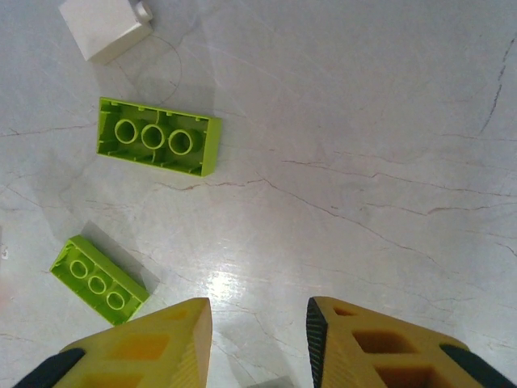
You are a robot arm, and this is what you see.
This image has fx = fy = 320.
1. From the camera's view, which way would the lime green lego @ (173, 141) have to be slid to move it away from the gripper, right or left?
Left.
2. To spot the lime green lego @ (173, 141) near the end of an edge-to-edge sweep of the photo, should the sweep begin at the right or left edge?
Right.
